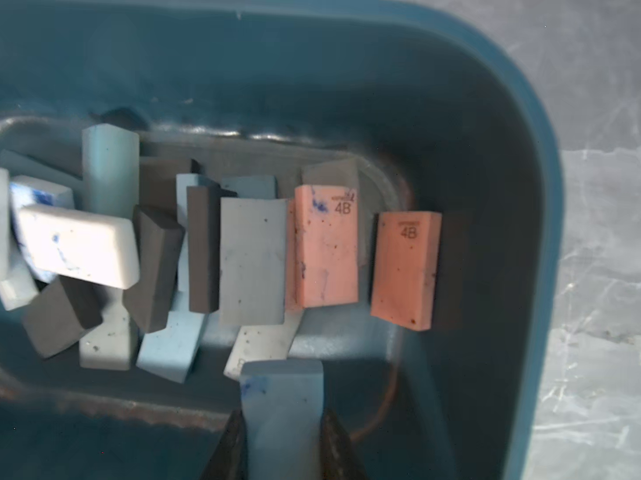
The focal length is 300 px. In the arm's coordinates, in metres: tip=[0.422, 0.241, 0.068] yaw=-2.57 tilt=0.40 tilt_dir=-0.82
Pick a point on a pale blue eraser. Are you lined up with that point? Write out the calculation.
Pale blue eraser: at (281, 432)
Going straight down, the gripper lands at: (286, 425)
Gap right in the picture ≈ -0.001 m
Gap up in the picture ≈ 0.003 m
Picture right, in the arm's axes = (cos(yaw), sin(yaw)) = (cos(-2.57), sin(-2.57)) = (-0.841, -0.541)
Picture up, in the arm's axes = (-sin(yaw), cos(yaw)) = (0.541, -0.841)
Move = gap right × picture right + gap up × picture up = -0.001 × (-0.841, -0.541) + 0.003 × (0.541, -0.841) = (0.002, -0.002) m
Goal = tip + move = (0.422, 0.241) + (0.002, -0.002) = (0.424, 0.239) m
Distance to move = √(0.002² + (-0.002)²) = 0.003 m
Lined up (within 0.02 m)? 0.003 < 0.02, so yes
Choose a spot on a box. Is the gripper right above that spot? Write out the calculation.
Box: at (534, 182)
Going straight down, the gripper lands at: (286, 425)
Gap right in the picture ≈ 0.063 m
Gap up in the picture ≈ 0.070 m
Picture right, in the arm's axes = (cos(yaw), sin(yaw)) = (cos(-2.57), sin(-2.57)) = (-0.841, -0.541)
Picture up, in the arm's axes = (-sin(yaw), cos(yaw)) = (0.541, -0.841)
Move = gap right × picture right + gap up × picture up = 0.063 × (-0.841, -0.541) + 0.070 × (0.541, -0.841) = (-0.015, -0.093) m
Goal = tip + move = (0.422, 0.241) + (-0.015, -0.093) = (0.407, 0.148) m
Distance to move = √((-0.015)² + (-0.093)²) = 0.094 m
Lined up (within 0.02 m)? 0.094 ≥ 0.02, so no
